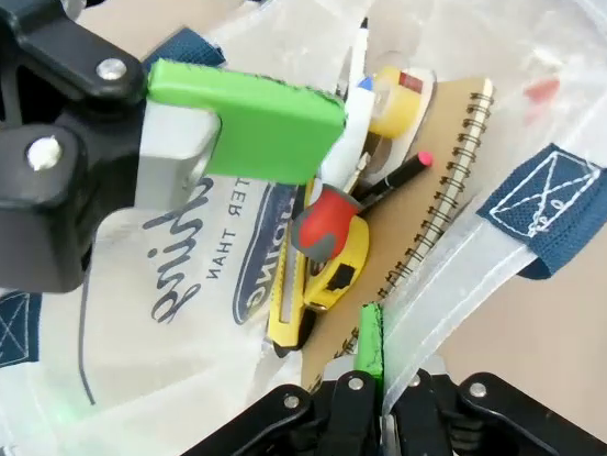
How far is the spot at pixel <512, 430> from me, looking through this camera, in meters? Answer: 0.07
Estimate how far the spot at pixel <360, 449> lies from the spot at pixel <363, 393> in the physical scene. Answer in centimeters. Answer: 2
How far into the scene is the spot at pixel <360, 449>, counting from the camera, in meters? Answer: 0.07
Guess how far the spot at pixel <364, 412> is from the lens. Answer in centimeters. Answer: 9
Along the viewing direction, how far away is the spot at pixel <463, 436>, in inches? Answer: 3
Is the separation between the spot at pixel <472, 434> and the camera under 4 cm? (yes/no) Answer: No.
